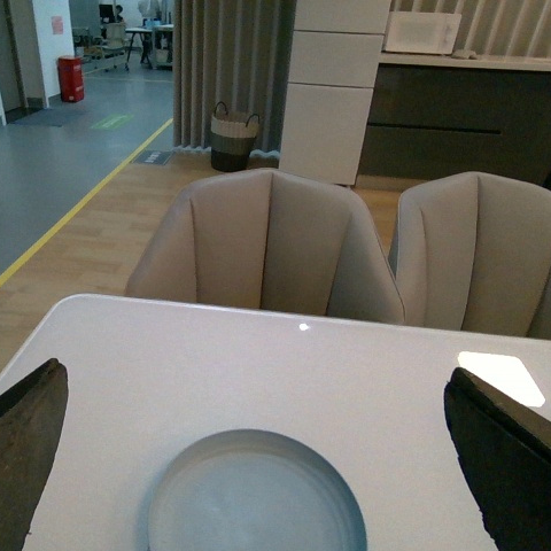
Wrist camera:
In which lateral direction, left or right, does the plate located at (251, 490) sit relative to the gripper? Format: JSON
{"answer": "right"}

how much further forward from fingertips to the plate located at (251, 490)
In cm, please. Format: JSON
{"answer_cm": 22.1}

